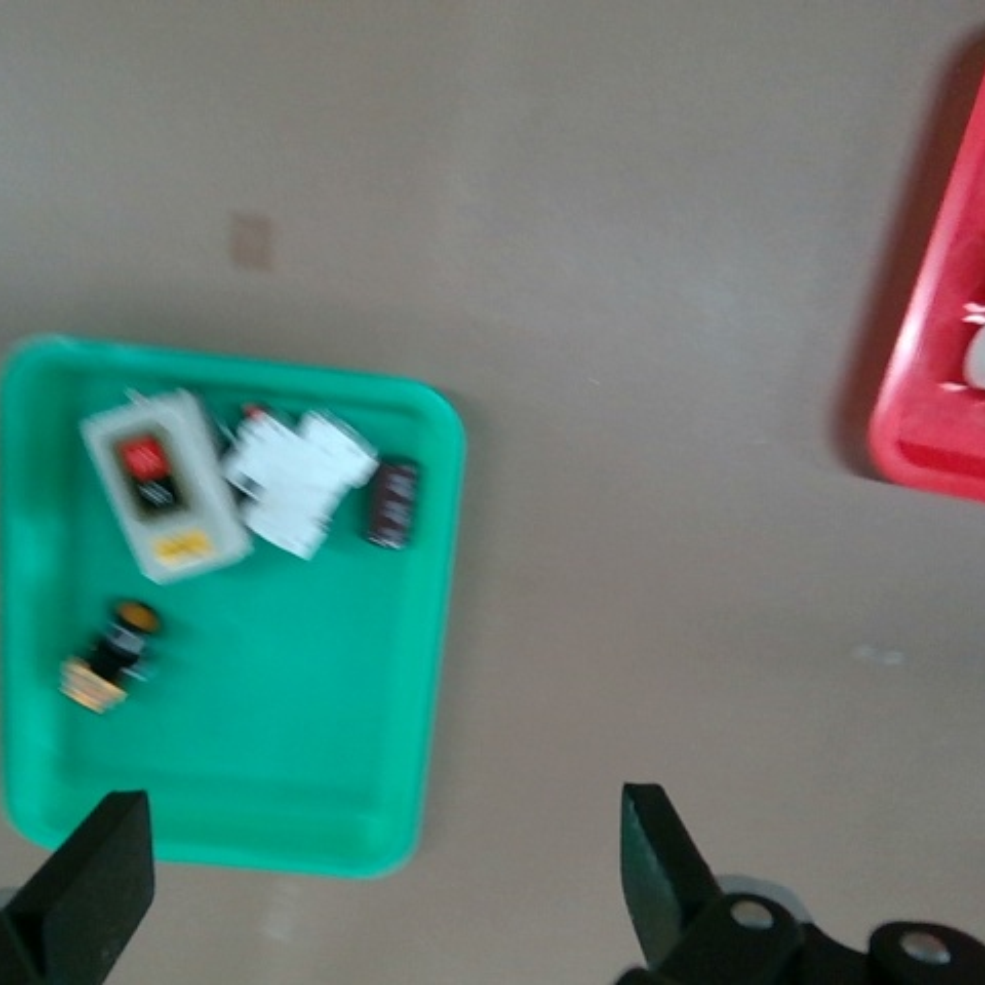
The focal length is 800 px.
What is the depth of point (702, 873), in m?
0.117
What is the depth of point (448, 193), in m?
0.448
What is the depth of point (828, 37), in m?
0.433
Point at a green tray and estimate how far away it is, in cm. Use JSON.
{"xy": [273, 739], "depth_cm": 52.9}
